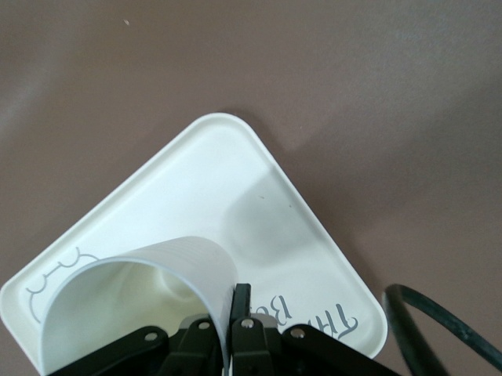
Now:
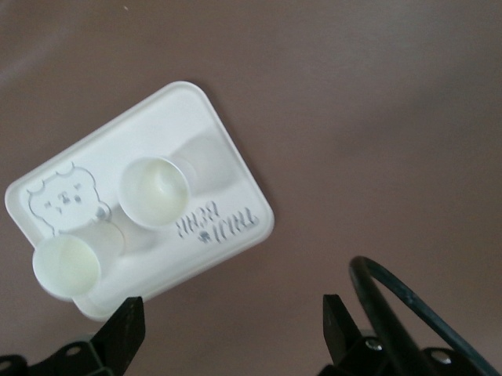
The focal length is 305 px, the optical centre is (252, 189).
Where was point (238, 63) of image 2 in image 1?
[300, 70]
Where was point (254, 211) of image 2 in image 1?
[351, 308]
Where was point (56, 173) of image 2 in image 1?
[59, 264]
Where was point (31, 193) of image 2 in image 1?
[33, 293]
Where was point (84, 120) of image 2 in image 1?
[86, 187]
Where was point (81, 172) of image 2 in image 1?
[89, 261]
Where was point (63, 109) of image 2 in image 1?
[60, 176]
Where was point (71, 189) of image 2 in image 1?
hidden
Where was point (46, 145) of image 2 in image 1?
[44, 226]
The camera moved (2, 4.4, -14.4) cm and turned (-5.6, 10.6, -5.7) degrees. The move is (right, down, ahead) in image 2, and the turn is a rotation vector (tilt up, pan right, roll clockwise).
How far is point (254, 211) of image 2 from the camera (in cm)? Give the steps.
Same point in image 1: (351, 308)
Lens distortion: small
Without the rotation = (351, 308) rotated by (5.6, -10.6, 5.7) degrees = (280, 277)
Parallax in y = 277 − 211 = 66 px
Pixels from centre = 277 − 189 = 88 px
Depth = (focal length × move down − pixels from centre × move ahead) ÷ parallax = (305 × 4.4 − 88 × (-14.4)) ÷ 66 = (1342 − (-1267.2)) ÷ 66 = 2609.2 ÷ 66 = 39.5 cm
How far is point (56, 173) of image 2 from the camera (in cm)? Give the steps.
Same point in image 1: (59, 264)
Lens distortion: small
Without the rotation = (59, 264) rotated by (5.6, -10.6, 5.7) degrees = (-33, 217)
Parallax in x = -33 − 56 = -89 px
Pixels from centre = -33 − 252 = -285 px
Depth = (focal length × move right − pixels from centre × move ahead) ÷ parallax = (305 × 2 − (-285) × (-14.4)) ÷ (-89) = (610 − 4104) ÷ (-89) = -3494 ÷ (-89) = 39.3 cm
